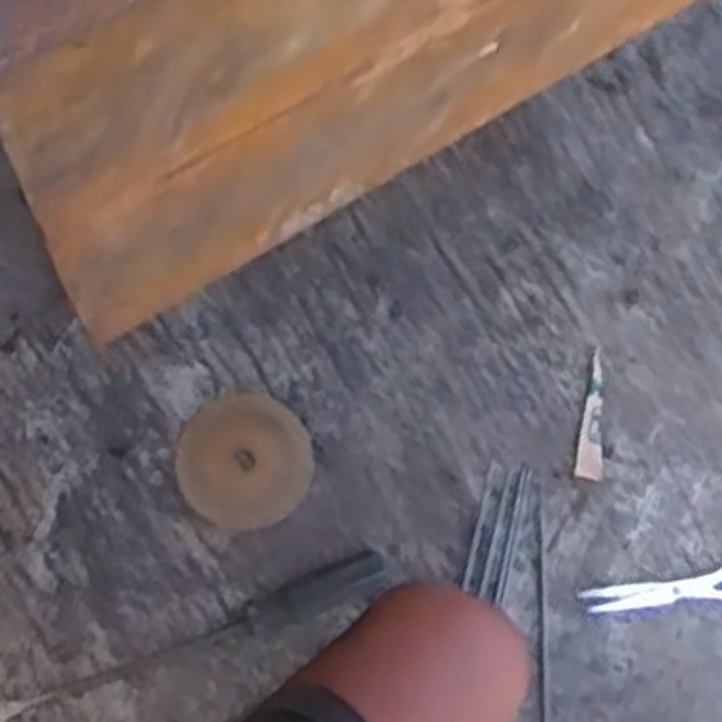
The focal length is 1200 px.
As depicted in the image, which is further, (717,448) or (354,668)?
(717,448)

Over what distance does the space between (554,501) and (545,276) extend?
0.18m

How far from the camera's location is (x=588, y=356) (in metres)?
0.94

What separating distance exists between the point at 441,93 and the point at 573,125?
682 millimetres

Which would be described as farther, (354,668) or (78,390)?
(78,390)

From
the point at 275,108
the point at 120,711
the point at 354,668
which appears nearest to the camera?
the point at 275,108

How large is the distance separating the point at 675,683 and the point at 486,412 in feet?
0.78

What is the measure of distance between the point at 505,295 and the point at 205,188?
668mm

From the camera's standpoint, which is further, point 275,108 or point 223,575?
point 223,575

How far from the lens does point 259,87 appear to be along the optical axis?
26.3cm

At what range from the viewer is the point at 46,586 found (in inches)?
33.89

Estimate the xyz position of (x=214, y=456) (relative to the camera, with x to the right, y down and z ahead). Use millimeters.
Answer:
(-108, 70, 886)

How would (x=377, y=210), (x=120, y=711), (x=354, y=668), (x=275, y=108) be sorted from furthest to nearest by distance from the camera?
(x=377, y=210), (x=120, y=711), (x=354, y=668), (x=275, y=108)

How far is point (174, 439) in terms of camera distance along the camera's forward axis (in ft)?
2.93

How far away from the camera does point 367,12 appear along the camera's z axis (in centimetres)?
26.1

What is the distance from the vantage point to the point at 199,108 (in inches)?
10.10

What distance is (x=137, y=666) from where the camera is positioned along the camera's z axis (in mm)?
857

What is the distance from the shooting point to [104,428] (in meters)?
0.89

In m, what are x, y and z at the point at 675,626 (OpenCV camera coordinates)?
(0.231, 0.194, 0.895)

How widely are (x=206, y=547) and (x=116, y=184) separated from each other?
2.104 feet

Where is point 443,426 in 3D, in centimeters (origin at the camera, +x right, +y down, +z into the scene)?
(6.2, 4.9, 91.2)

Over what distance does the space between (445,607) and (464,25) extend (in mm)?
484

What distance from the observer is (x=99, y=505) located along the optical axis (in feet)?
2.88
